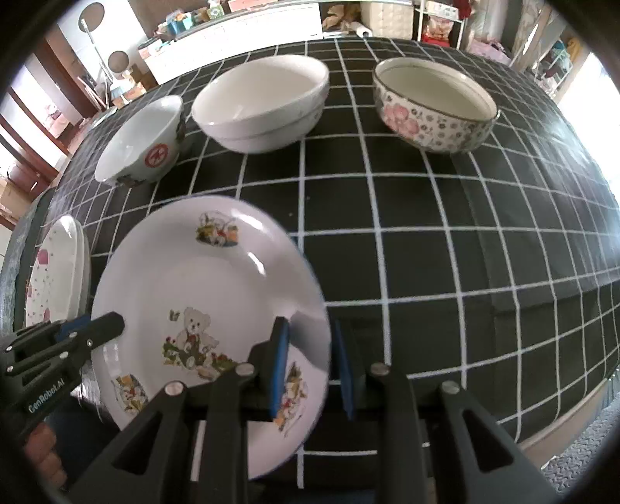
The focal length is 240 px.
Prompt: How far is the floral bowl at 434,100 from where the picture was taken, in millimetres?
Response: About 149mm

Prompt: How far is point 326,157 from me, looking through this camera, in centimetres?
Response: About 17.6cm

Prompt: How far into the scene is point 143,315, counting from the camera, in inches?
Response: About 5.7in

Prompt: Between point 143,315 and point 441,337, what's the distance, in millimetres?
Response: About 207mm

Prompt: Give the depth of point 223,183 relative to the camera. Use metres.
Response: About 0.181m

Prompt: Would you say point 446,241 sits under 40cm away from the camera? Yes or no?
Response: Yes

